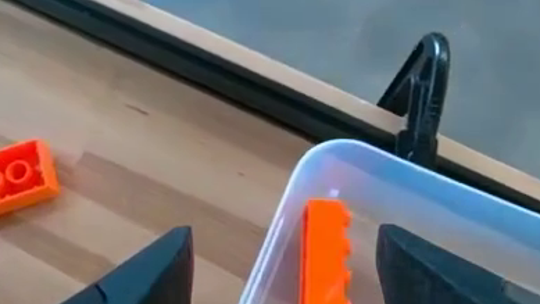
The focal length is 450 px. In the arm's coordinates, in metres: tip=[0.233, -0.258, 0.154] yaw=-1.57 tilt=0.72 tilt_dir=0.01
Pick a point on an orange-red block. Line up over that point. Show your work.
Orange-red block: at (3, 181)
Going straight down, the gripper lands at: (267, 297)
Gap right in the picture ≈ -0.153 m
Gap up in the picture ≈ 0.061 m
Picture right, in the arm's axes = (cos(yaw), sin(yaw)) = (cos(-1.57), sin(-1.57)) = (0.001, -1.000)
Picture up, in the arm's axes = (-sin(yaw), cos(yaw)) = (1.000, 0.001)
Move = gap right * picture right + gap up * picture up = -0.153 * (0.001, -1.000) + 0.061 * (1.000, 0.001) = (0.061, 0.153) m
New position = tip + move = (0.233, -0.258) + (0.061, 0.153) = (0.294, -0.105) m
Distance to move = sqrt(0.061^2 + 0.153^2) = 0.165 m
Lined up already (within 0.02 m)? 0.165 >= 0.02, so no
